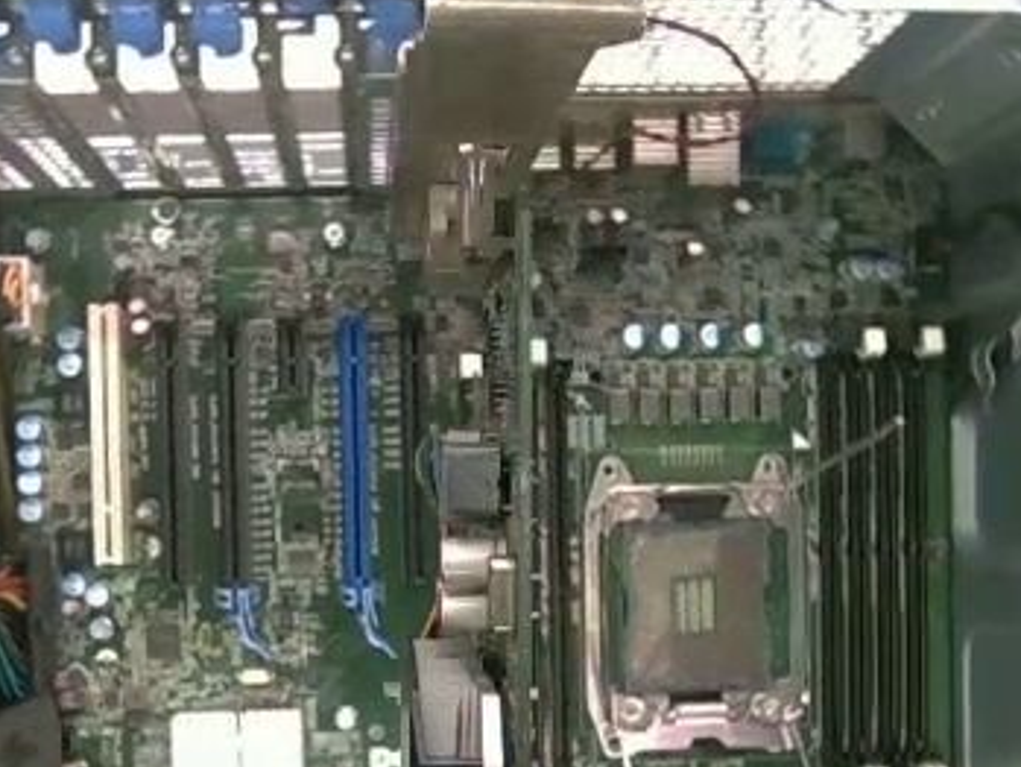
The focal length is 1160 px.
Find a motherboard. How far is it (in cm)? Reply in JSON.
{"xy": [636, 461], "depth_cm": 39.4}
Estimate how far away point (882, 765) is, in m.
0.39
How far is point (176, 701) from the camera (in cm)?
39.1
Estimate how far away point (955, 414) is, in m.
0.40
